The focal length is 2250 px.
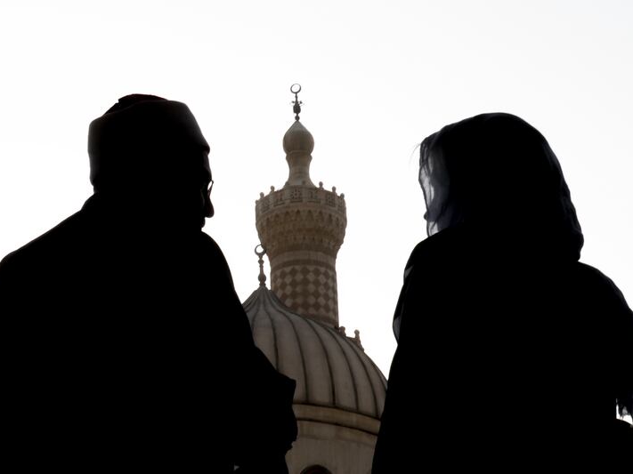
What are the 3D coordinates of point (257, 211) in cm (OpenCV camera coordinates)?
(-96, -42, 3683)

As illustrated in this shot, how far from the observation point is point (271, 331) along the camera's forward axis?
27896 millimetres

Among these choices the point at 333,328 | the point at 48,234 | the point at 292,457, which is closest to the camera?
the point at 48,234

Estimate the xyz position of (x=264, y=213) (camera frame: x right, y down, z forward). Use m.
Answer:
(-0.84, -0.38, 36.50)

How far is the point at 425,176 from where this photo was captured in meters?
4.92

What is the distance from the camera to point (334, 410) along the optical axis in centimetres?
2685

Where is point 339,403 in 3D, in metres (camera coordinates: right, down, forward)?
(0.28, 2.00, 27.09)

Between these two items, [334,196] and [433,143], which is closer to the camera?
[433,143]

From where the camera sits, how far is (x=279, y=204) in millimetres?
36272

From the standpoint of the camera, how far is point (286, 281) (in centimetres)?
3558

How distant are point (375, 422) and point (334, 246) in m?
9.32

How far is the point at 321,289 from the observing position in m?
35.5

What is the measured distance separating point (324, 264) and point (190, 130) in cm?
3150

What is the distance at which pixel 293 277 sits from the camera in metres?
35.6

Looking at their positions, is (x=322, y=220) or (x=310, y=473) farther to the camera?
(x=322, y=220)

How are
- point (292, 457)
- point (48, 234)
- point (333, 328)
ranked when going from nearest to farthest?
1. point (48, 234)
2. point (292, 457)
3. point (333, 328)

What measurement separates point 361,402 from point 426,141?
73.7 feet

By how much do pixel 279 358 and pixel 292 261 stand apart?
8.87m

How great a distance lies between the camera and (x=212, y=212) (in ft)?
14.9

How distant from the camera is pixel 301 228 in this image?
36094 mm

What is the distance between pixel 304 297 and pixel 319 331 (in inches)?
262

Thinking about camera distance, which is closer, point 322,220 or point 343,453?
point 343,453

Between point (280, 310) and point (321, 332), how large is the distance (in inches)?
27.1
